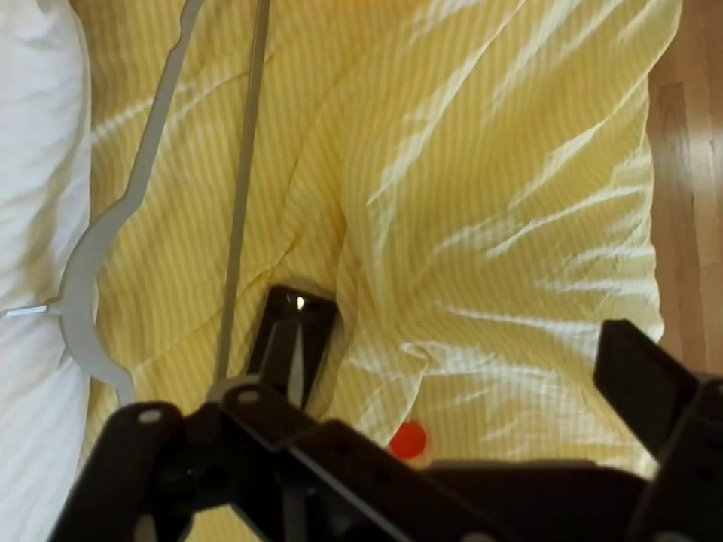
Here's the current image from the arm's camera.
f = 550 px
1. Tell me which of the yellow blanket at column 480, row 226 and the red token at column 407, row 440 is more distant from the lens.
the red token
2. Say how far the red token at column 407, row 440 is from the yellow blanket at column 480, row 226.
7.7 inches
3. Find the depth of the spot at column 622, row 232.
17.2 inches
